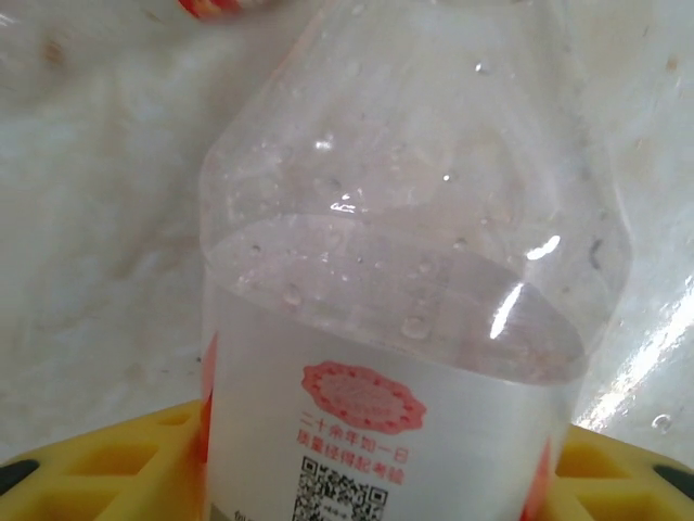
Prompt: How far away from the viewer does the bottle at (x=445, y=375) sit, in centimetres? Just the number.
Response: 5

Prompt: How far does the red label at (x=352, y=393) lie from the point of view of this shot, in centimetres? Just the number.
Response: 5

